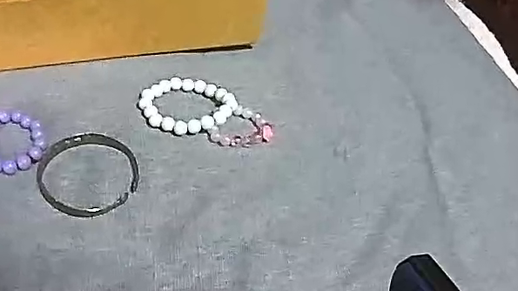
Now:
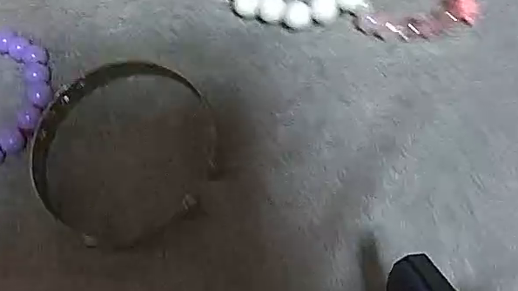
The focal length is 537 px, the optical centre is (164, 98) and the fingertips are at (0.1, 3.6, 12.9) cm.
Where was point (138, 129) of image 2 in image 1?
[96, 165]
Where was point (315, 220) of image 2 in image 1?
[181, 213]
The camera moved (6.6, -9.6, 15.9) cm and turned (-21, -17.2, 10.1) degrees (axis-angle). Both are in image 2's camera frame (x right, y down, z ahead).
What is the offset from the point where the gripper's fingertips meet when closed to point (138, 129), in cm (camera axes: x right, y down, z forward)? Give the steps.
Match in image 1: (96, 165)
Lens distortion: small
Without the rotation = (96, 165) rotated by (21, 17.2, -10.1) degrees = (255, -39)
Disparity in y = -39 - 129 = -168 px
Pixels from centre = -39 - 98 = -137 px
Depth = (focal length * move down - pixels from centre * move ahead) / disparity = (537 * (-9.6) - (-137) * 15.9) / (-168) = (-5155.2 - (-2178.3)) / (-168) = -2976.9 / (-168) = 17.7 cm
Right of the camera = (x - centre x) * depth / focal length = (138 - 164) * 17.7 / 537 = -0.9 cm
Down from the camera = (y - centre y) * depth / focal length = (129 - 98) * 17.7 / 537 = 1.0 cm
Offset = (right, down, depth) - fingertips = (-0.9, 1.0, 17.7) - (0.1, 3.6, 12.9) = (-1.0, -2.6, 4.8) cm
Between the fingers? no
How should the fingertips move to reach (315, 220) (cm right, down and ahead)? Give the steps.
Match in image 1: (181, 213)
Lens distortion: small
Without the rotation = (181, 213) rotated by (21, 17.2, -10.1) degrees = (353, -6)
Disparity in y = -6 - 220 = -226 px
Pixels from centre = -6 - 98 = -104 px
Depth = (focal length * move down - pixels from centre * move ahead) / disparity = (537 * (-9.6) - (-104) * 15.9) / (-226) = (-5155.2 - (-1653.6)) / (-226) = -3501.6 / (-226) = 15.5 cm
Right of the camera ≈ 4.6 cm
Down from the camera ≈ 3.7 cm
Offset = (right, down, depth) - fingertips = (4.6, 3.7, 15.5) - (0.1, 3.6, 12.9) = (4.5, 0.1, 2.6) cm
Between the fingers? no
